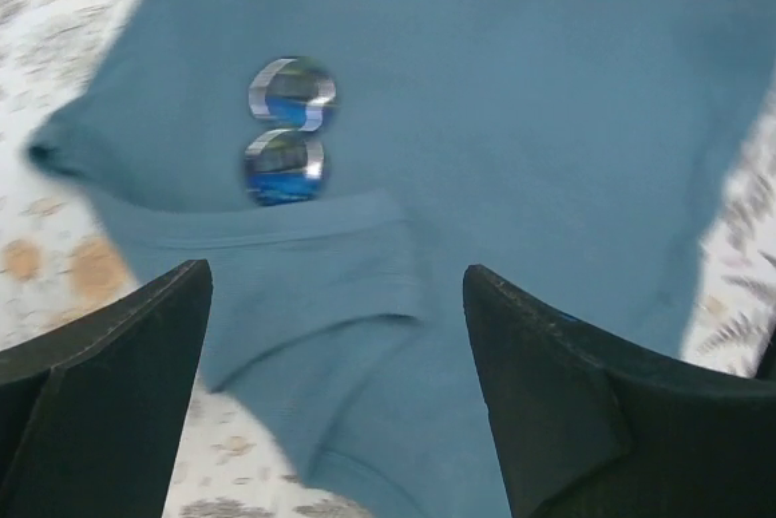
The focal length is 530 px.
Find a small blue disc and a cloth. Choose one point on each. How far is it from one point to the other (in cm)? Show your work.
Small blue disc: pixel (284, 162), depth ≈ 27.5 cm
Cloth: pixel (547, 55), depth ≈ 29.7 cm
Gap in the image plane ≈ 16.0 cm
Depth gap = 29.7 − 27.5 = 2.2 cm
Total distance = √(gap in the image plane² + depth gap²) = √(16.0² + 2.2²) = 16.2 cm
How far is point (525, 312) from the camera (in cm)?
10.3
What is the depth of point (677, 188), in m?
0.298
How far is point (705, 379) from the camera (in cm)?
7.0
